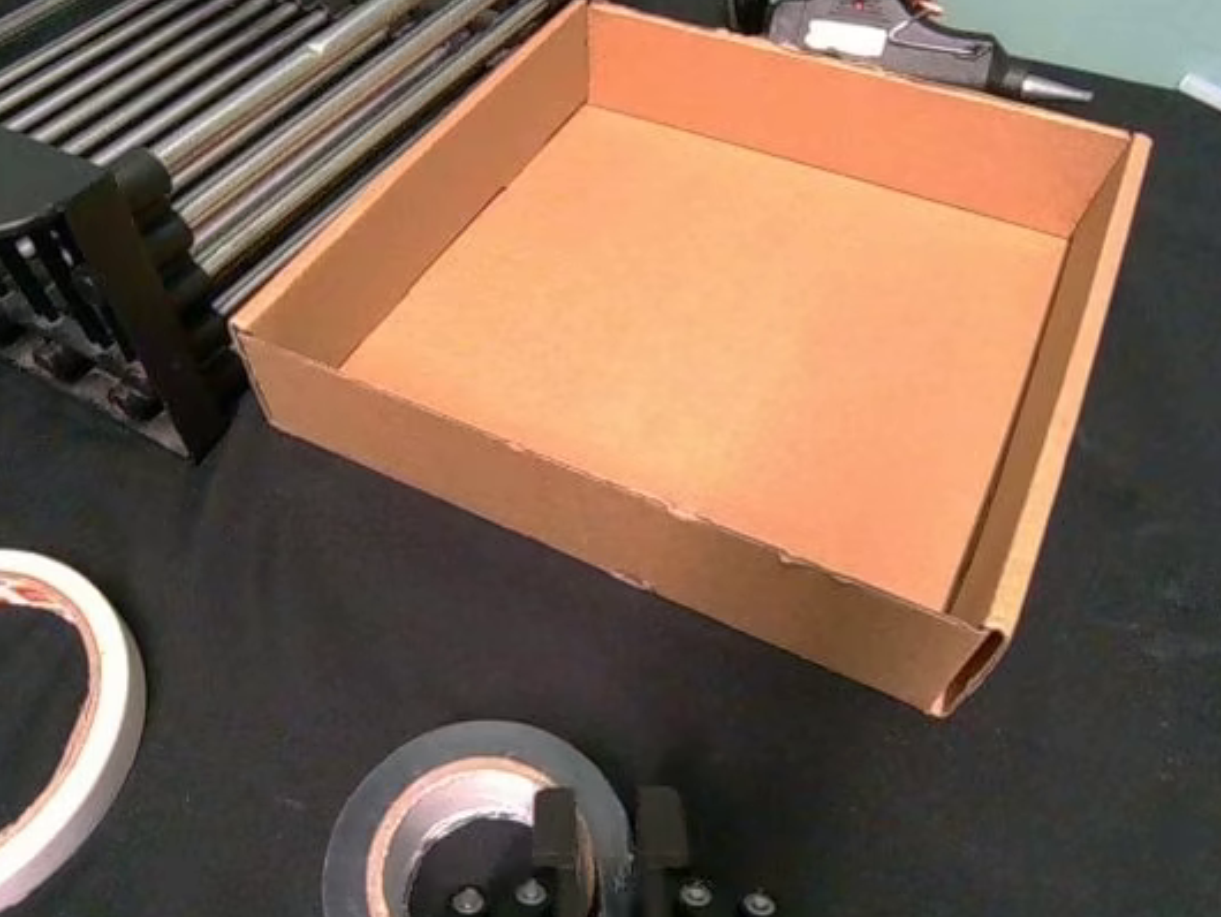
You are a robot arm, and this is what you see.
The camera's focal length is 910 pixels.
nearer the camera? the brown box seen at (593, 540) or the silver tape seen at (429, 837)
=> silver tape
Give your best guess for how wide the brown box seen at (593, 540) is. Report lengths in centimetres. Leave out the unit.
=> 20
